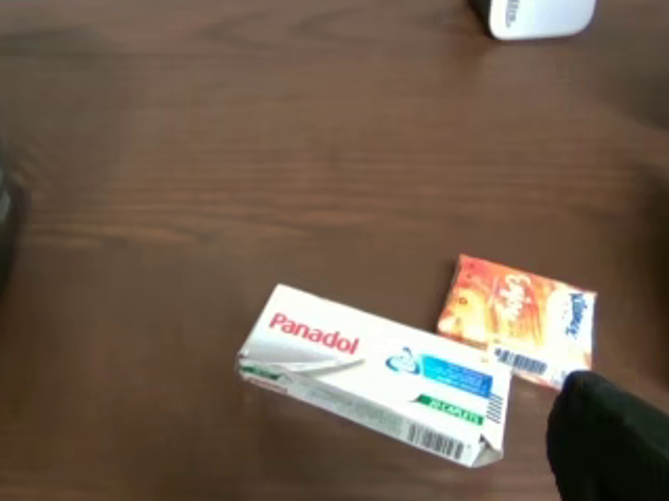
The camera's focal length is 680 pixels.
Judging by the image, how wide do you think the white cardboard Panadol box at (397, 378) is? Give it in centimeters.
5.2 cm
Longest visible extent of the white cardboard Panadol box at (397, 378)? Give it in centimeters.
12.5 cm
